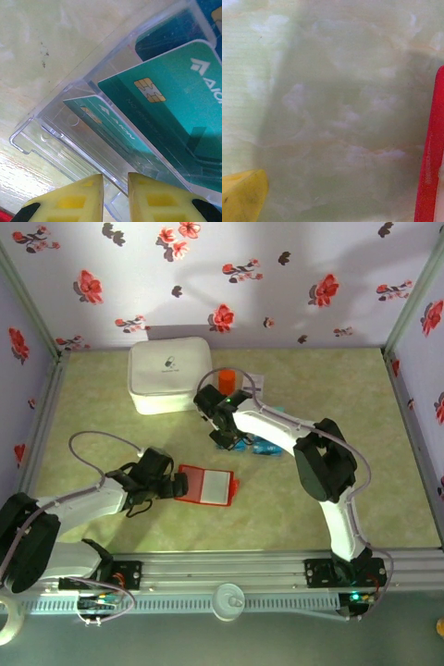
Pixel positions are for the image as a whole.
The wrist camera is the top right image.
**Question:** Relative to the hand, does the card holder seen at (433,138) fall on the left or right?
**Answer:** right

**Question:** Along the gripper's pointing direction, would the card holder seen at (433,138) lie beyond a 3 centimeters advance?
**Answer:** no

